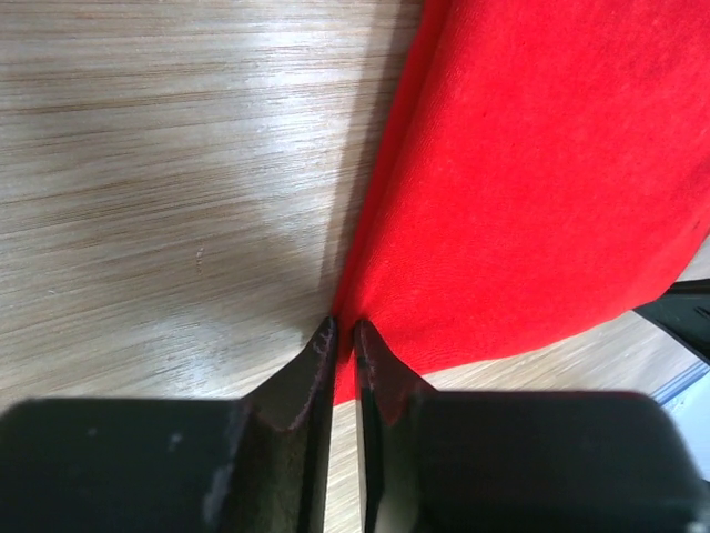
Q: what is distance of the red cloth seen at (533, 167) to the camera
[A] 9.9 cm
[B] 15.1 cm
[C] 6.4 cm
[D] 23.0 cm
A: B
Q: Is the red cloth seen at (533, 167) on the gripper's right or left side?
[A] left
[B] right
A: B
